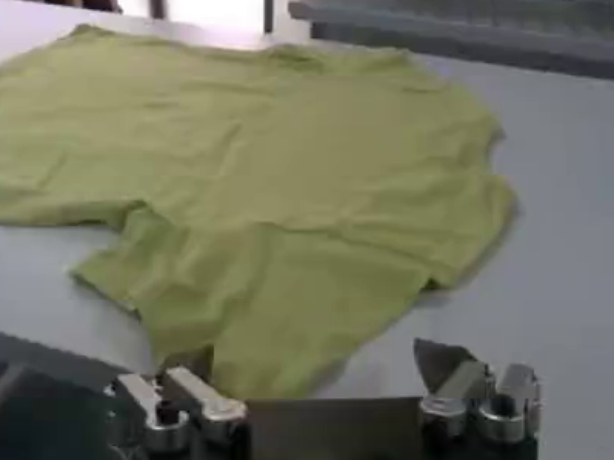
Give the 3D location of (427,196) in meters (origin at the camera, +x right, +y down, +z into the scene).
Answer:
(0.086, -0.024, 0.365)

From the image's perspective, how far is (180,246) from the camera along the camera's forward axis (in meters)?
0.300

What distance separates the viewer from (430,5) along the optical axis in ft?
4.070

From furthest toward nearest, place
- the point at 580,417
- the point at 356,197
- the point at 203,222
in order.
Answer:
the point at 356,197, the point at 203,222, the point at 580,417

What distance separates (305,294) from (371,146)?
19.7 cm

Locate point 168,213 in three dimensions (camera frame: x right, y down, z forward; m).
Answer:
(-0.089, -0.011, 0.329)

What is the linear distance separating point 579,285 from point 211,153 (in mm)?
275

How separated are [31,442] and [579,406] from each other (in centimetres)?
102.1

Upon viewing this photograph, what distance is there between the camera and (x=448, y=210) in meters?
0.353

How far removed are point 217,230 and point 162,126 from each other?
17.1cm

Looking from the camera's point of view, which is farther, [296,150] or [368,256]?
[296,150]

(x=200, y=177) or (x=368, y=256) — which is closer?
(x=368, y=256)

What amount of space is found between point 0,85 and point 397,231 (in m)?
0.421

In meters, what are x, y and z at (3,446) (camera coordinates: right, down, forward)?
(-0.566, 0.404, 0.927)

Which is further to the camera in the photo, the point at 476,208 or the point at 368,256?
the point at 476,208

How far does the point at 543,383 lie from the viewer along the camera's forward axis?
9.32 inches

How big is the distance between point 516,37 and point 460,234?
0.947 meters

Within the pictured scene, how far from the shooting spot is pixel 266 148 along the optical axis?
418 millimetres

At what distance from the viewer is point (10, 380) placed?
40.98 inches

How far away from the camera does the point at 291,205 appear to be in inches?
13.66

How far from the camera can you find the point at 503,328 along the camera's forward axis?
0.266 m

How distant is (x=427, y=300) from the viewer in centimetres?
28.0

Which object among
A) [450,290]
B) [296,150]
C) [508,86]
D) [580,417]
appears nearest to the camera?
[580,417]
